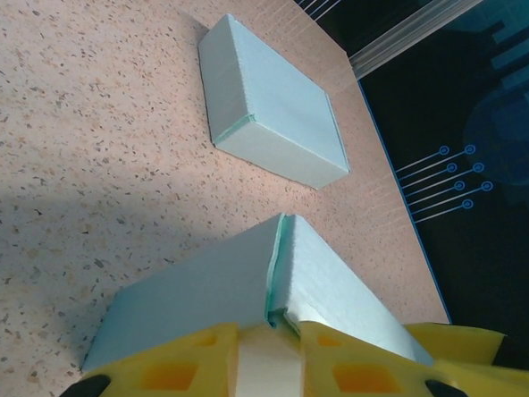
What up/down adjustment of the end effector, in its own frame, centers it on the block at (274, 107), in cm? Just 2.3 cm up.
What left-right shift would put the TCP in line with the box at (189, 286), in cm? 2.7 cm left, roughly.
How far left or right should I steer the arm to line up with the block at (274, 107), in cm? 0.6 cm right.
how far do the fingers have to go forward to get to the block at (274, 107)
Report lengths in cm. Looks like 21.6 cm.
